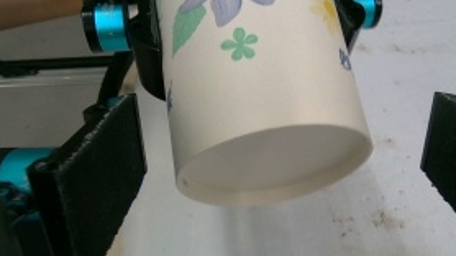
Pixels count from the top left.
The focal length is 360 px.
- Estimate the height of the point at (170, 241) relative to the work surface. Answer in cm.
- 0.0 cm
